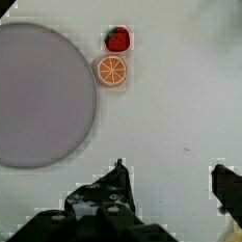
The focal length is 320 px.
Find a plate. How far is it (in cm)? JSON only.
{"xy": [23, 95], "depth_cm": 50.9}
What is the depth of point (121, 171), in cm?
14.8
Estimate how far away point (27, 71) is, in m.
0.506
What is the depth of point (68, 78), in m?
0.510
